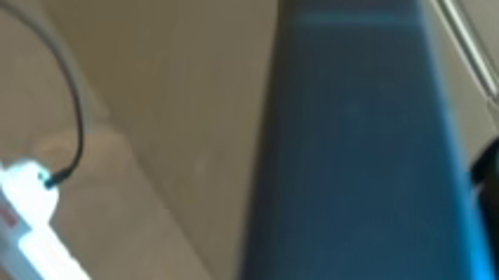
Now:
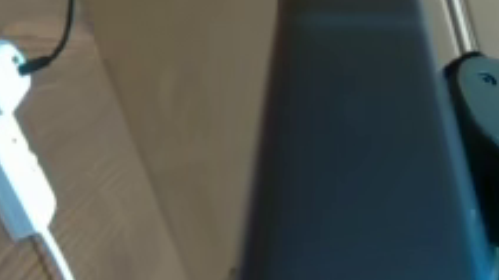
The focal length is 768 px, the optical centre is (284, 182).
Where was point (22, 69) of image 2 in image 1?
[48, 183]
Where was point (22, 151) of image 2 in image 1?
[63, 260]
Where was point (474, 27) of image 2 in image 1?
[486, 50]
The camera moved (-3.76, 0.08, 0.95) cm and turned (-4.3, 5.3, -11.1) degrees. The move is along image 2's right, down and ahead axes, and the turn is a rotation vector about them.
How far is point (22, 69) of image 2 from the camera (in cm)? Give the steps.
Same point in image 1: (48, 183)
Lens distortion: small
Corrected for the turn = (48, 183) rotated by (4.3, -5.3, 11.1) degrees = (-23, 70)
Shift in x = -23 - 22 = -45 px
Pixels from centre = -23 - 284 = -307 px
Depth = (focal length × move right - pixels from centre × move ahead) / shift = (768 × (-3.76) - (-307) × 0.95) / (-45) = (-2887.68 - (-291.65)) / (-45) = -2596.03 / (-45) = 57.7 cm
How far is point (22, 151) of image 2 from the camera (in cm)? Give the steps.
Same point in image 1: (63, 260)
Lens distortion: small
Corrected for the turn = (63, 260) rotated by (4.3, -5.3, 11.1) degrees = (-21, 152)
Shift in x = -21 - 22 = -43 px
Pixels from centre = -21 - 284 = -305 px
Depth = (focal length × move right - pixels from centre × move ahead) / shift = (768 × (-3.76) - (-305) × 0.95) / (-43) = (-2887.68 - (-289.75)) / (-43) = -2597.93 / (-43) = 60.4 cm
